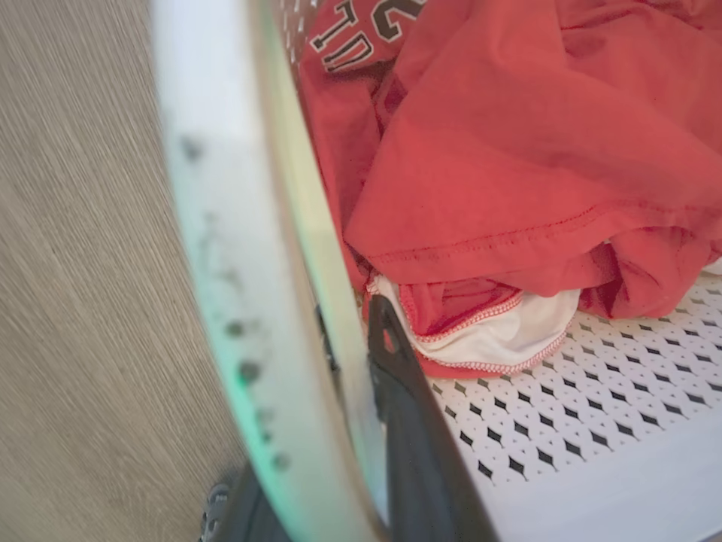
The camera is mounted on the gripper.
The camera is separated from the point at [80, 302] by 279 millimeters.
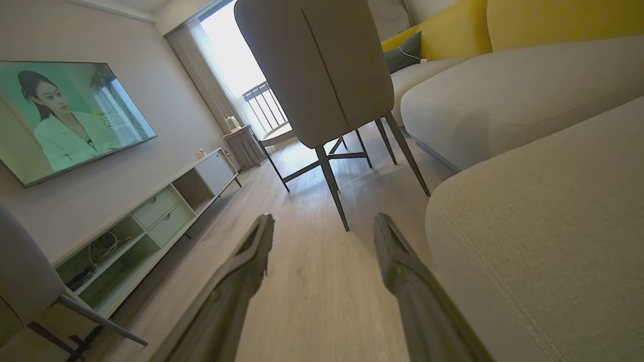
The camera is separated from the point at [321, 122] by 963 millimeters.
